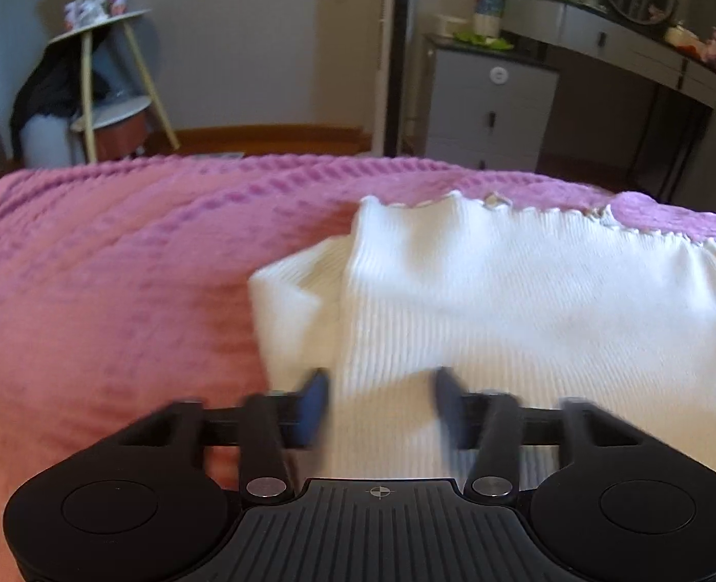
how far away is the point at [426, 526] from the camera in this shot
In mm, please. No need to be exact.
52 millimeters
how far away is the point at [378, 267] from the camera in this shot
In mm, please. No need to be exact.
208 millimeters
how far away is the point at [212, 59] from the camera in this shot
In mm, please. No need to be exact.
1342 millimeters
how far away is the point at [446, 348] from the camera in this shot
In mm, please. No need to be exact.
161 millimeters
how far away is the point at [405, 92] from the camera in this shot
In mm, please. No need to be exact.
1197 millimeters
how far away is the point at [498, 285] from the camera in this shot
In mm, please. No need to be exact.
216 millimeters
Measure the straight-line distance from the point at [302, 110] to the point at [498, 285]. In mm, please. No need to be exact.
1551 millimeters
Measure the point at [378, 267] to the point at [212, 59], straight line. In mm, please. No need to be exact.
1632 millimeters
